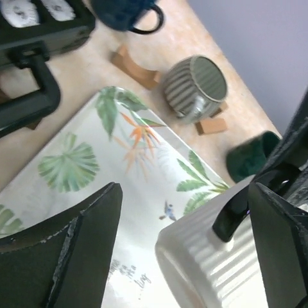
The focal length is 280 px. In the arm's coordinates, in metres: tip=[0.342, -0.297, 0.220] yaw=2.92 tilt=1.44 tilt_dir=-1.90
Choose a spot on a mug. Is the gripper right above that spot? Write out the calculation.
Mug: at (209, 257)
Where the gripper would land: (62, 248)
Error right in the image ≈ 0.031 m
Error up in the image ≈ -0.029 m
Image right, in the arm's axes = (cos(yaw), sin(yaw)) = (cos(2.92), sin(2.92)) = (-0.976, 0.220)
Image up, in the arm's axes = (-sin(yaw), cos(yaw)) = (-0.220, -0.976)
Move = error right × image right + error up × image up = 0.031 × (-0.976, 0.220) + (-0.029) × (-0.220, -0.976) = (-0.024, 0.035) m
New position = tip + move = (0.342, -0.297) + (-0.024, 0.035) = (0.318, -0.262) m
Length of the move = √((-0.024)² + 0.035²) = 0.042 m
Lined up (within 0.02 m)? 0.042 ≥ 0.02, so no
